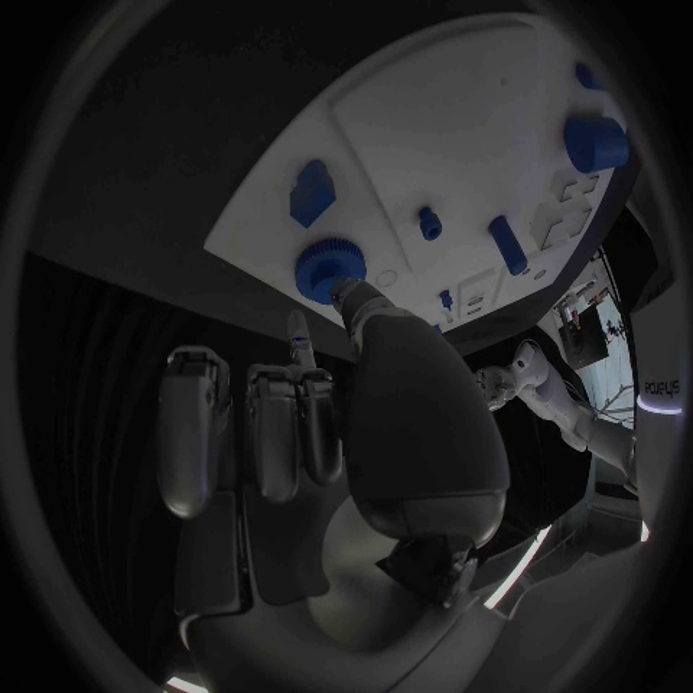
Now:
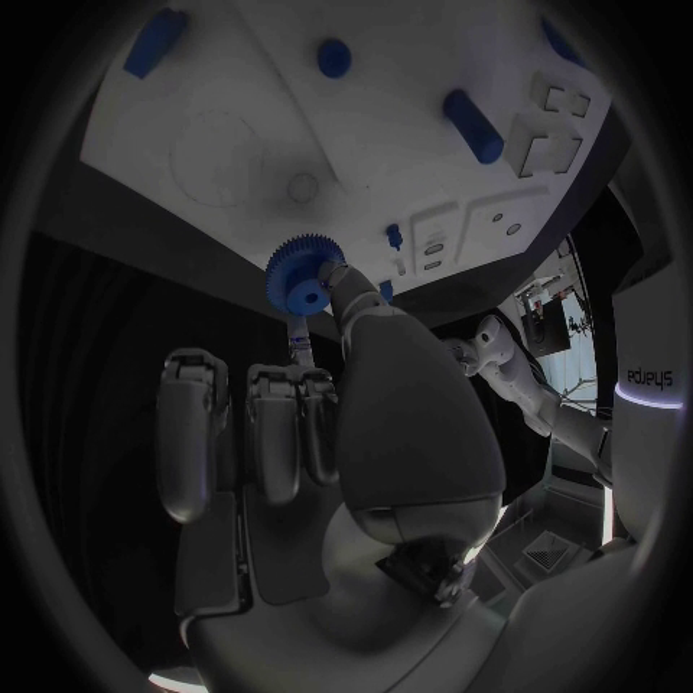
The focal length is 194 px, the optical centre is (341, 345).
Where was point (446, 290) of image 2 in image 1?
[485, 323]
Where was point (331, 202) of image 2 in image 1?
[403, 283]
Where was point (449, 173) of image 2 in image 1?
[488, 253]
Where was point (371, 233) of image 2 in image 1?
[429, 296]
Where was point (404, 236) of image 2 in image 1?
[454, 297]
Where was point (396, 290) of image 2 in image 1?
[443, 330]
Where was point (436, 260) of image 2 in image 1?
[477, 307]
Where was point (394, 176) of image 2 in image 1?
[450, 263]
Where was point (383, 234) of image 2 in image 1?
[437, 297]
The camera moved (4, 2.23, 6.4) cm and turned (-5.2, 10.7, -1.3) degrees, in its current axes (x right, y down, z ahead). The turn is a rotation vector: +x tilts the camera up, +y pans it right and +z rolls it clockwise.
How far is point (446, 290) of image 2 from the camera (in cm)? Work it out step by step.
In image 1: (485, 323)
Lens distortion: too large to triangulate
Depth ≈ 37.6 cm
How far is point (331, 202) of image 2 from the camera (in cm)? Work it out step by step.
In image 1: (403, 283)
Lens distortion: too large to triangulate
Depth ≈ 14.3 cm
